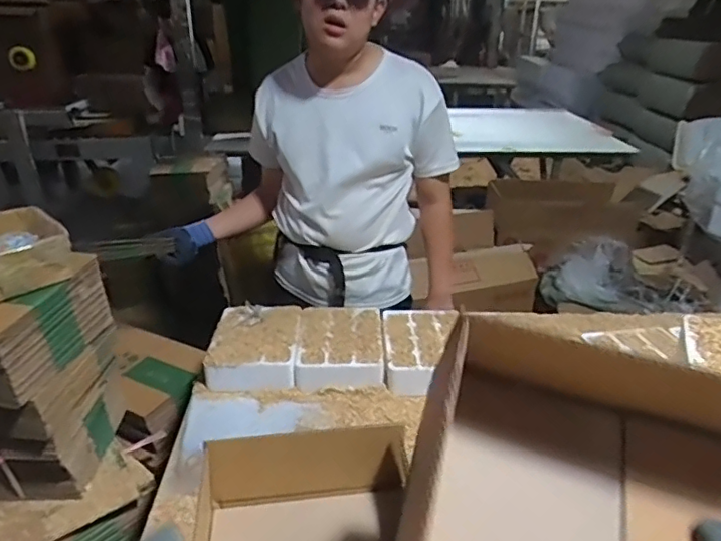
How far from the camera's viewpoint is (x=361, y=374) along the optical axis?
115.3 cm

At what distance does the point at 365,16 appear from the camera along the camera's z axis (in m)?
1.115

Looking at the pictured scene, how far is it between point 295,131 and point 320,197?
15.6 centimetres

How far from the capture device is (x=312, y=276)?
4.441ft

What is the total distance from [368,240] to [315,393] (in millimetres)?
387

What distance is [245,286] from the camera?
2.461 metres

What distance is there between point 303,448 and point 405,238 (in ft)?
2.707

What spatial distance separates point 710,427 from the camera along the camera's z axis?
1.452 ft

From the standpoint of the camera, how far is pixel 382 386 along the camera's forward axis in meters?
1.157

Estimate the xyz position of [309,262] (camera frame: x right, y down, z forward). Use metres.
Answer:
(-0.122, -0.018, 1.342)

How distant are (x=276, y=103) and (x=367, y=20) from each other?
0.281 meters

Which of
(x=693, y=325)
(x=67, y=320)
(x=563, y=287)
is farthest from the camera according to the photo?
(x=563, y=287)

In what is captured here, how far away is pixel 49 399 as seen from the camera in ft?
3.307

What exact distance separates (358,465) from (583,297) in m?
1.754

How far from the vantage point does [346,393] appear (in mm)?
1154

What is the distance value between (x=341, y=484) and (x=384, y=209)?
768 mm

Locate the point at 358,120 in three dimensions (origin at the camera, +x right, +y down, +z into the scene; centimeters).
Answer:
(-0.4, -32.2, 121.3)

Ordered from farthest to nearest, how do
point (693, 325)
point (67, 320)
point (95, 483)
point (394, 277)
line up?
point (394, 277), point (95, 483), point (67, 320), point (693, 325)

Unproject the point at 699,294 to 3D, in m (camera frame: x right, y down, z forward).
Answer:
(1.435, 0.100, 2.399)

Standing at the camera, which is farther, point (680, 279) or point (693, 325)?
point (680, 279)

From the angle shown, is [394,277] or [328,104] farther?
[394,277]

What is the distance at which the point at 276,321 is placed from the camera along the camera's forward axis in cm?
127.7
